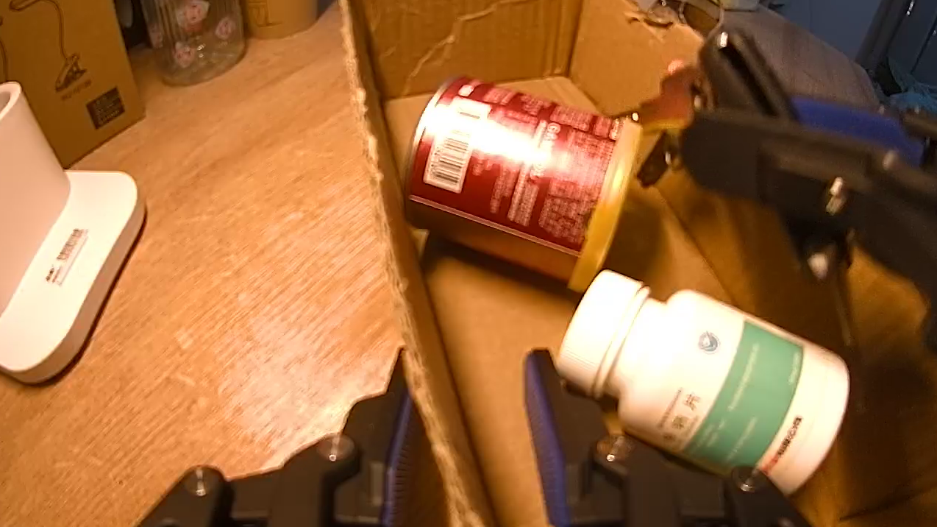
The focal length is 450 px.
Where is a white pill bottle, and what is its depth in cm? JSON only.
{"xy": [707, 381], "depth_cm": 8.8}
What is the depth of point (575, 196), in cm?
11.5
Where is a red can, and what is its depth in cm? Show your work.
Location: (527, 179)
Endpoints: (413, 147), (620, 210)
Size in pixels = √((620 - 413)² + (210 - 147)²) = 216 px
Real size ≈ 6.0 cm
Depth = focal length × real size / size in pixels = 450 × 6.0 / 216 = 12.5 cm
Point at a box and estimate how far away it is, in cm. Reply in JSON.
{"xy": [510, 12], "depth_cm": 19.7}
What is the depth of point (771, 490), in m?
0.060
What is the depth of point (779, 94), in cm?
7.7
